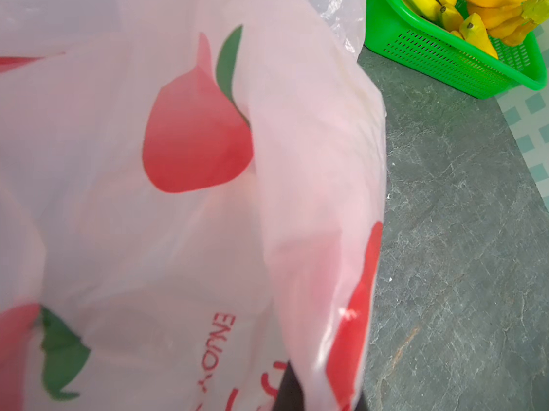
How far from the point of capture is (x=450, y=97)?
1.700 ft

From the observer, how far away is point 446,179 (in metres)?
0.45

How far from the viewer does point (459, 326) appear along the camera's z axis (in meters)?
0.38

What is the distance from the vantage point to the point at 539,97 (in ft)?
1.86

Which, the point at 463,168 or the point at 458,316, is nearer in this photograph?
the point at 458,316

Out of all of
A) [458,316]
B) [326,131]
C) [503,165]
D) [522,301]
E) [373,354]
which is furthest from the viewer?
[503,165]

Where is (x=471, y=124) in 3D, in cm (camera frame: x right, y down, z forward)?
(34.6, -13.4, 52.2)

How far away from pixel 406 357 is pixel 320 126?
0.33m

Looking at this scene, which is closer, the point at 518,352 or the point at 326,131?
the point at 326,131

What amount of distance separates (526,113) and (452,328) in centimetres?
48.5

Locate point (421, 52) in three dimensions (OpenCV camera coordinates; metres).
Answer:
(0.214, -0.209, 0.434)

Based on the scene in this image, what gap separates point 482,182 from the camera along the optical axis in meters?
0.49

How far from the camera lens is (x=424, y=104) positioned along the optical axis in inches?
19.00

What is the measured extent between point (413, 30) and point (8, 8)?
41.1 cm

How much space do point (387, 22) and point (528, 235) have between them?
1.307ft

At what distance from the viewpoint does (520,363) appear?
0.41 m

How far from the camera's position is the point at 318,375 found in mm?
73

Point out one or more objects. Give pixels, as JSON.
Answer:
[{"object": "pink plastic bag", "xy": [149, 245]}]
